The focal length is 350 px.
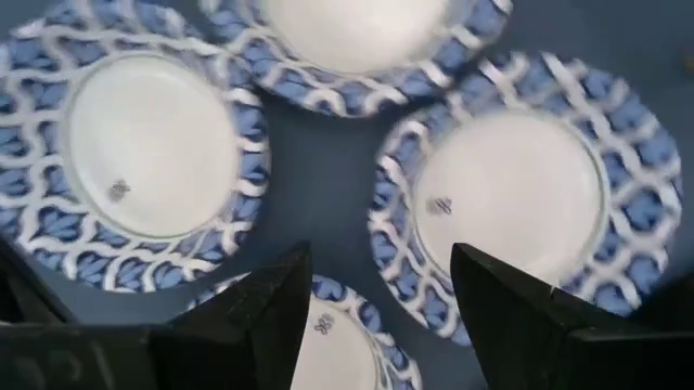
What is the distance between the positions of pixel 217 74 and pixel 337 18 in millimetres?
79

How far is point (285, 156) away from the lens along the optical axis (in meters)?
0.235

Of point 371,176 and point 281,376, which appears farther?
point 371,176

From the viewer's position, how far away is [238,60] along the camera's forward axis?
0.203 meters

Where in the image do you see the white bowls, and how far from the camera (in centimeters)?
(373,324), 20.4 centimeters

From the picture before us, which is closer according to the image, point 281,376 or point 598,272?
point 281,376

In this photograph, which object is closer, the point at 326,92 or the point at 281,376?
the point at 281,376

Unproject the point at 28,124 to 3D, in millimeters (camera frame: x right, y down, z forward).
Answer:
(-196, -44, 214)

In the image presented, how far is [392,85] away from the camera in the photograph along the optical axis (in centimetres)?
19.9

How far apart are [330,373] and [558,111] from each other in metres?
0.209

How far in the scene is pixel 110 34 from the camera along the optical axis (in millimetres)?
208

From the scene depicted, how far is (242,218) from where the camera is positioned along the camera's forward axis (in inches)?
8.13

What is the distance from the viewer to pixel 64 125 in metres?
0.213

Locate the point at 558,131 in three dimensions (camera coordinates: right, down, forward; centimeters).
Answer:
(12.8, -3.9, 21.3)

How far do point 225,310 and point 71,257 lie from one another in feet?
0.695

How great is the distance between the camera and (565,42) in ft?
0.674

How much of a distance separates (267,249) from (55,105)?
0.157 metres

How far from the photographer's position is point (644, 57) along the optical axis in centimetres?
20.0
